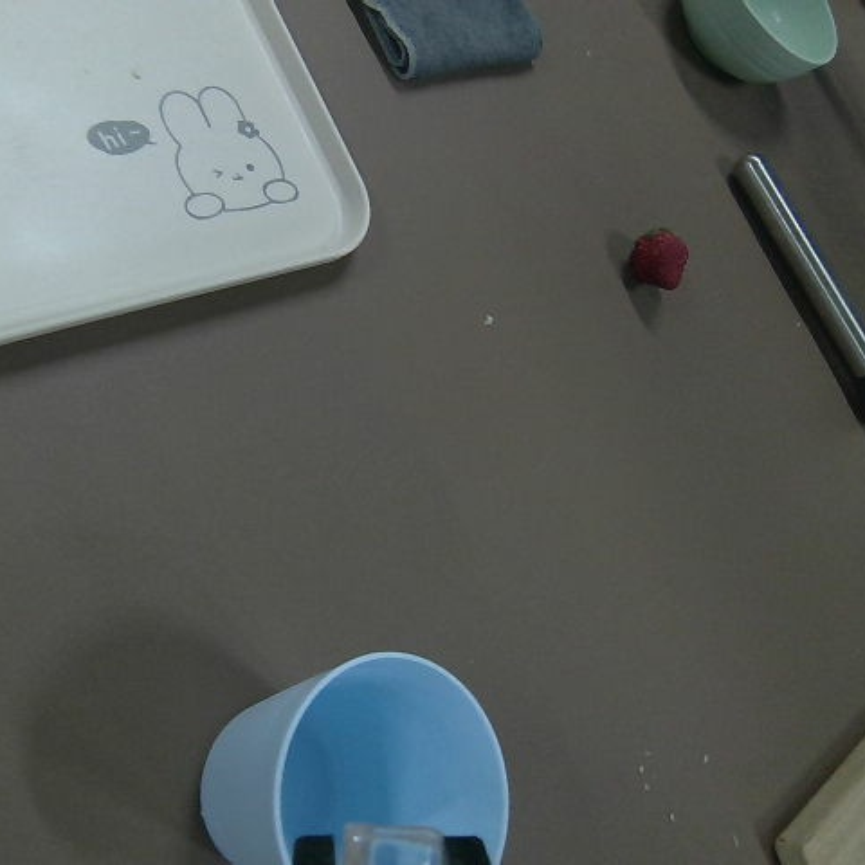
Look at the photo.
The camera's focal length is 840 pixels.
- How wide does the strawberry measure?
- 2.9 centimeters
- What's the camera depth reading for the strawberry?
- 47.7 centimeters
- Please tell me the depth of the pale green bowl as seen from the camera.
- 57.4 centimeters
